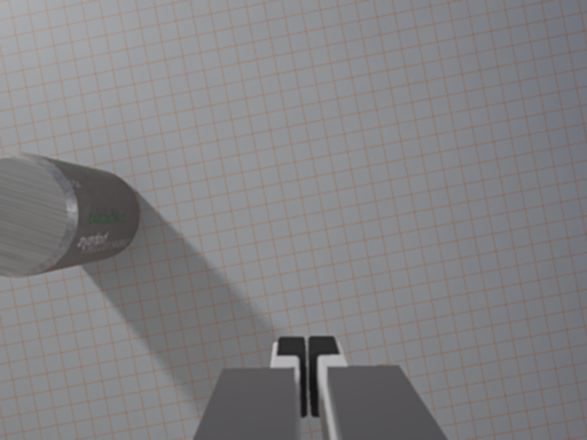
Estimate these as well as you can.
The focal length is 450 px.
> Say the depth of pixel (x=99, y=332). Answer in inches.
14.6 inches
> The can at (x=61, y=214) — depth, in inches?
10.2 inches
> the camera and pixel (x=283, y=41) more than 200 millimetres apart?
Yes
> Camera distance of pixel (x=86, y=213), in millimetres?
275 millimetres
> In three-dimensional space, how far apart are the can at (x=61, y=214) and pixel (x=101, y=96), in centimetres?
14.9 centimetres
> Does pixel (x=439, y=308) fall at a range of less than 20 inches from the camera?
Yes
